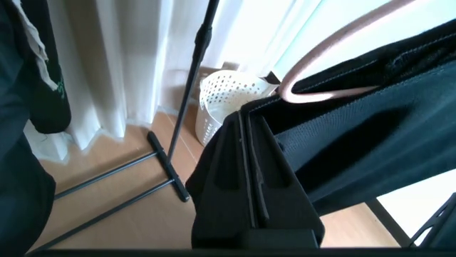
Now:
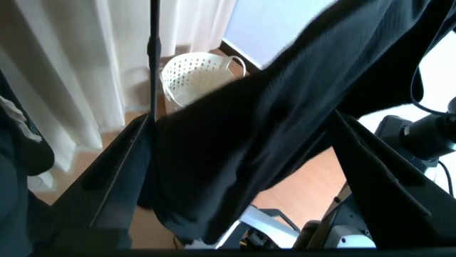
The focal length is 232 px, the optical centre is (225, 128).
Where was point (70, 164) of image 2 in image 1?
[88, 144]
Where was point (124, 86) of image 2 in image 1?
[164, 83]
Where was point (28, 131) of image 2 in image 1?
[46, 74]
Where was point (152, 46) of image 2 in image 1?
[202, 33]
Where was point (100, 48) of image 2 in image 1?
[152, 36]
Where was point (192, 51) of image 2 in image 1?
[239, 70]
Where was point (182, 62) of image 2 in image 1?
[226, 78]
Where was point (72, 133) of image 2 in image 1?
[100, 114]
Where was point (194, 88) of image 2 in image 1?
[231, 107]
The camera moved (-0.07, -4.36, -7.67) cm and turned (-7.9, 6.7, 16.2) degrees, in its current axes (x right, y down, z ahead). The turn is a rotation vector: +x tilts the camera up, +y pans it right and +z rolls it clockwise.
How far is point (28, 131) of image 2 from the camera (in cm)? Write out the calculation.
In image 1: (46, 74)
Lens distortion: small
Without the rotation = (46, 74) rotated by (7.9, -6.7, -16.2) degrees = (-22, 96)
Disparity in x = -22 - 28 = -50 px
Pixels from centre = -22 - 225 = -247 px
Depth = (focal length * move right - pixels from centre * move ahead) / disparity = (232 * (-0.07) - (-247) * (-7.67)) / (-50) = (-16.24 - 1894.49) / (-50) = -1910.73 / (-50) = 38.2 cm
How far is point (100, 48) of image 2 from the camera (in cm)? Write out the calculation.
In image 1: (152, 36)
Lens distortion: small
Without the rotation = (152, 36) rotated by (7.9, -6.7, -16.2) degrees = (85, 23)
Disparity in y = 23 - 48 = -25 px
Pixels from centre = 23 - 128 = -105 px
Depth = (focal length * move down - pixels from centre * move ahead) / disparity = (232 * (-4.36) - (-105) * (-7.67)) / (-25) = (-1011.52 - 805.35) / (-25) = -1816.87 / (-25) = 72.7 cm
